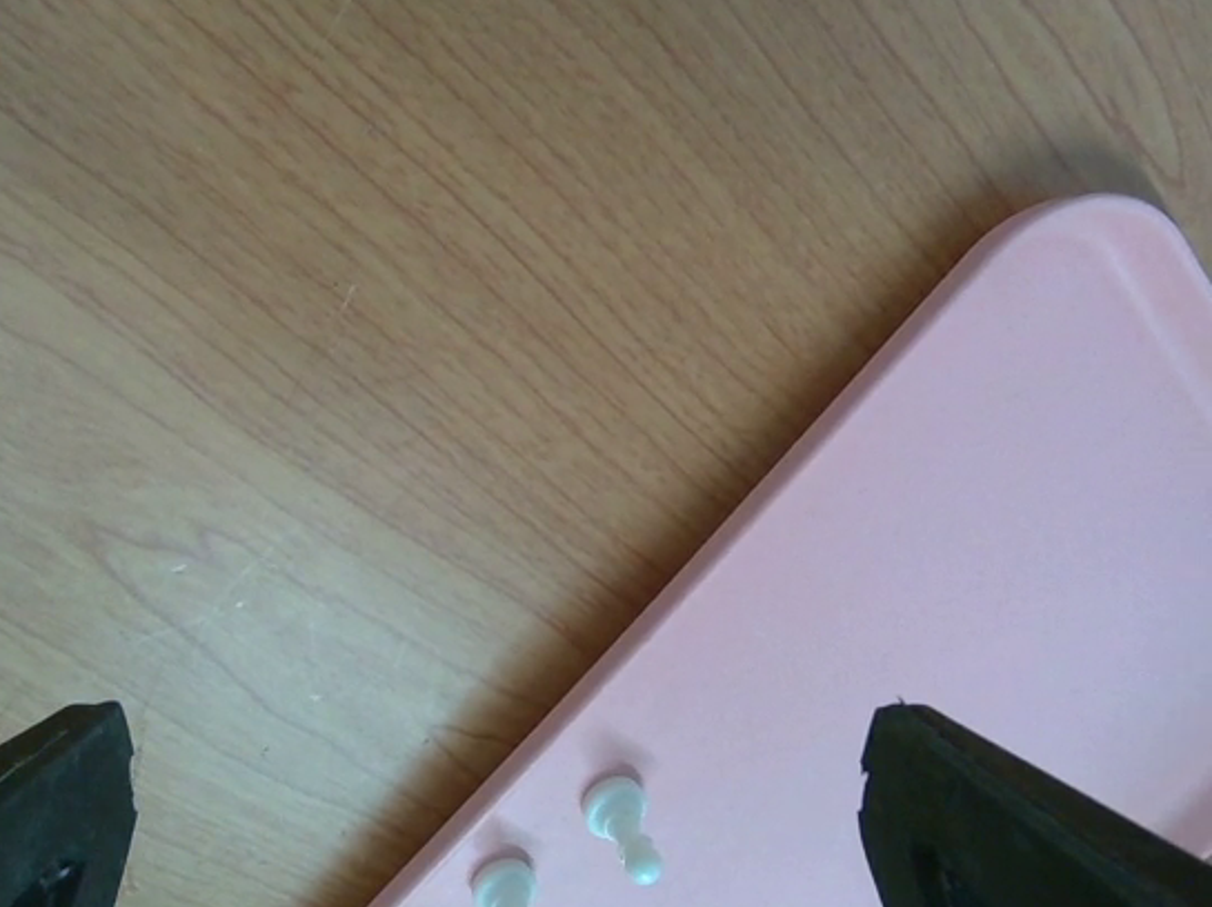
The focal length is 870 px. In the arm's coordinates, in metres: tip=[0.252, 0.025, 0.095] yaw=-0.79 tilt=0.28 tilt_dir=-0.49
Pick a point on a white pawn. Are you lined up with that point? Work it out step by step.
White pawn: pixel (617, 805)
Going straight down, the gripper lands at: (385, 479)
Error right in the image ≈ 0.050 m
Error up in the image ≈ -0.085 m
Image right, in the arm's axes = (cos(yaw), sin(yaw)) = (cos(-0.79), sin(-0.79)) = (0.704, -0.710)
Image up, in the arm's axes = (-sin(yaw), cos(yaw)) = (0.710, 0.704)
Move = error right · image right + error up · image up = 0.050 · (0.704, -0.710) + (-0.085) · (0.710, 0.704) = (-0.025, -0.095) m
Goal = tip + move = (0.252, 0.025) + (-0.025, -0.095) = (0.227, -0.070) m
Distance to move = √((-0.025)² + (-0.095)²) = 0.098 m
Lined up (within 0.02 m)? 0.098 ≥ 0.02, so no
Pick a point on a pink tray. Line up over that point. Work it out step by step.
Pink tray: pixel (977, 545)
Going straight down, the gripper lands at: (385, 479)
Error right in the image ≈ 0.146 m
Error up in the image ≈ -0.032 m
Image right, in the arm's axes = (cos(yaw), sin(yaw)) = (cos(-0.79), sin(-0.79)) = (0.704, -0.710)
Image up, in the arm's axes = (-sin(yaw), cos(yaw)) = (0.710, 0.704)
Move = error right · image right + error up · image up = 0.146 · (0.704, -0.710) + (-0.032) · (0.710, 0.704) = (0.080, -0.126) m
Goal = tip + move = (0.252, 0.025) + (0.080, -0.126) = (0.332, -0.101) m
Distance to move = √(0.080² + (-0.126)²) = 0.149 m
Lined up to begin with (within 0.02 m)? 0.149 ≥ 0.02, so no
